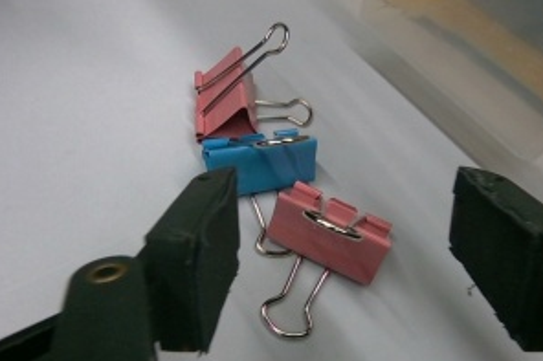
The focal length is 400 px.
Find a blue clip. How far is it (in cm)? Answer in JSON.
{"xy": [259, 162], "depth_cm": 14.9}
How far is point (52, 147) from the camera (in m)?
0.159
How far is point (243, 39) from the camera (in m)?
0.225
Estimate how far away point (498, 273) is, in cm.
8.1
